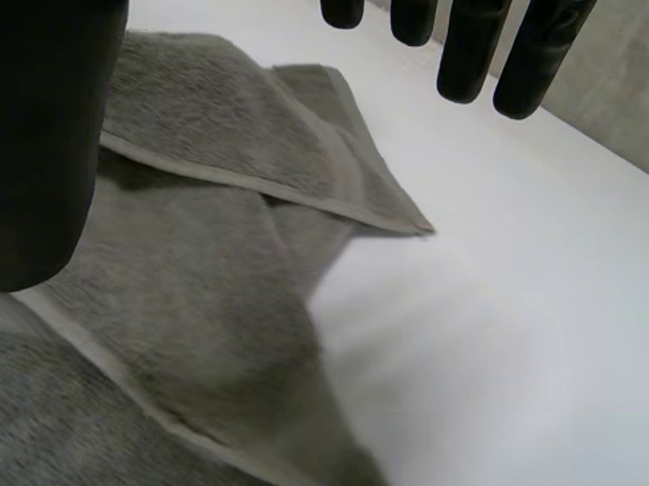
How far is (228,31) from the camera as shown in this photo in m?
0.609

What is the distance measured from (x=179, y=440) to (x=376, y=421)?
0.092m

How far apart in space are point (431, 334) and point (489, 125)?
37.4cm

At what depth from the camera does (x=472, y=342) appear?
1.032 feet

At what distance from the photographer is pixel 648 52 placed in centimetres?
60.7

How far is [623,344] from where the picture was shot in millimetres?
358

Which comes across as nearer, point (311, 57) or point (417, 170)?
point (417, 170)

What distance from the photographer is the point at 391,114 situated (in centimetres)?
55.4

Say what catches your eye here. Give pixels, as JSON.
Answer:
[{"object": "folded towel", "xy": [200, 248]}]

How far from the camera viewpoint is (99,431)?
8.33 inches

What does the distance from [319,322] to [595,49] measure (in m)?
0.574

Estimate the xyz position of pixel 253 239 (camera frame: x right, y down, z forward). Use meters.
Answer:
(-0.041, -0.003, 0.304)

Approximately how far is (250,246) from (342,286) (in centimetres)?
5.9

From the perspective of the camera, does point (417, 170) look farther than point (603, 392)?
Yes

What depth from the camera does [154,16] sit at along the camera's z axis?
588 millimetres

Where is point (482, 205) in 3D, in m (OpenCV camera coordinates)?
(0.134, -0.032, 0.445)

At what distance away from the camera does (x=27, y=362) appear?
0.222m

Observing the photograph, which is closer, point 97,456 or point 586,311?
point 97,456
